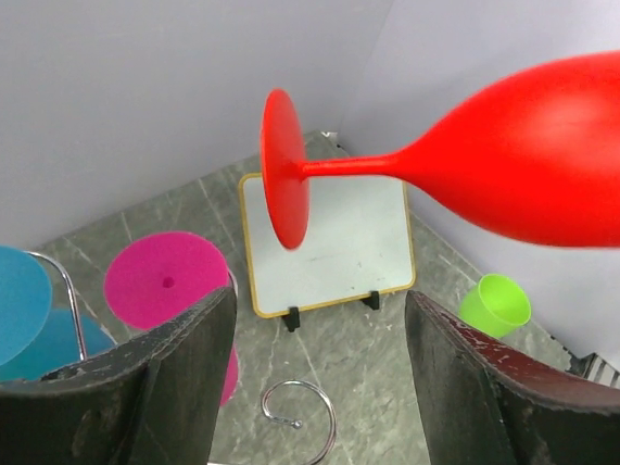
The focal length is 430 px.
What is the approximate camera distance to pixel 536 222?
0.161m

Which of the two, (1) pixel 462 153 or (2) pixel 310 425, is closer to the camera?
(1) pixel 462 153

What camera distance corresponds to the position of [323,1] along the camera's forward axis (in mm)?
665

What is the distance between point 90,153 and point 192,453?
0.557 m

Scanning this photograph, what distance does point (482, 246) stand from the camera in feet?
2.838

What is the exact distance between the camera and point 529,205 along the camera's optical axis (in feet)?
0.519

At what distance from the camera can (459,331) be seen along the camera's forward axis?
10.1cm

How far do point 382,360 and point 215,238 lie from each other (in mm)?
335

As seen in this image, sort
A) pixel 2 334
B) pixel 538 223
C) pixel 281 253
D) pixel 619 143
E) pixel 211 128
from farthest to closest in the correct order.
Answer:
pixel 211 128 > pixel 281 253 > pixel 2 334 > pixel 538 223 > pixel 619 143

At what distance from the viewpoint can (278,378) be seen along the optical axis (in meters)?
0.596

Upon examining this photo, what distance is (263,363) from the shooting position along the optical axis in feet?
1.978

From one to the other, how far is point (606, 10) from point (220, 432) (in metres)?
0.765

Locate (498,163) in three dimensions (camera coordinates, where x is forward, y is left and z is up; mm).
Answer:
(159, -71, 26)

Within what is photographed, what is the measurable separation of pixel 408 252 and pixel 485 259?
234 millimetres

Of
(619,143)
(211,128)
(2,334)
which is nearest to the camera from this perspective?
(619,143)

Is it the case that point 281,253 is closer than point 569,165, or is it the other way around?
point 569,165

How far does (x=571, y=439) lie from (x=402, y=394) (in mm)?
633

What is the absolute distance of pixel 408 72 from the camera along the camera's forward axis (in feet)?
2.679

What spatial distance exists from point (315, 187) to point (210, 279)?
0.410m

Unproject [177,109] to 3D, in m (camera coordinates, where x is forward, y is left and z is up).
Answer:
(0.623, 0.191, 0.178)

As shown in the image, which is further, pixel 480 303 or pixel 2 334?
pixel 480 303

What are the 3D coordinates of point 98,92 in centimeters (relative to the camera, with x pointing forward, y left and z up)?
(51.4, 25.1, 16.6)

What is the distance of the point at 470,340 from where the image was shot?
0.313ft
